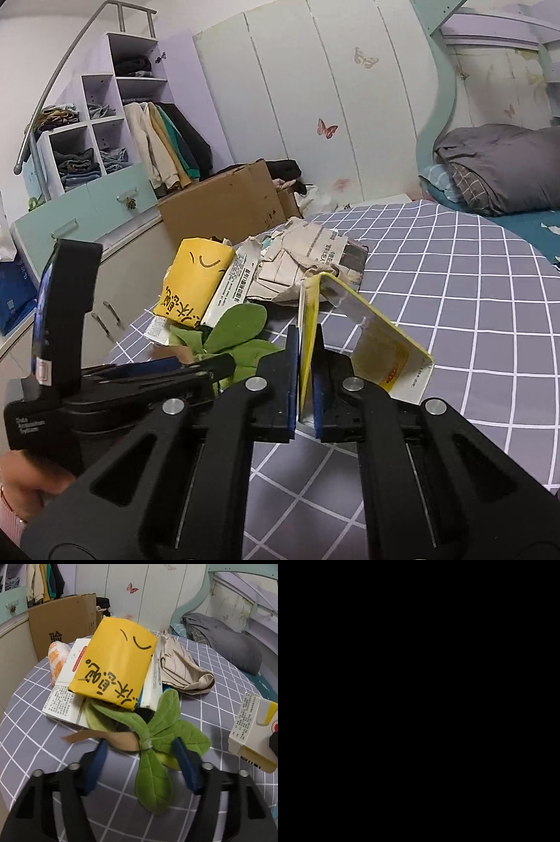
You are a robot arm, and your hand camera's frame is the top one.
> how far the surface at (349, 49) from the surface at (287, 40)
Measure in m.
Roughly 0.380 m.
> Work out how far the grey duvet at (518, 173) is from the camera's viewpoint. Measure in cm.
62.7 cm.
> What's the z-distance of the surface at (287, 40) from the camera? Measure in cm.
Looks like 109.1 cm.
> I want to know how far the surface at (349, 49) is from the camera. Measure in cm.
Estimated at 104.6 cm.
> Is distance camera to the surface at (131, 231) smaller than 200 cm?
Yes
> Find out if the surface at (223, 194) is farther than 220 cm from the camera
No
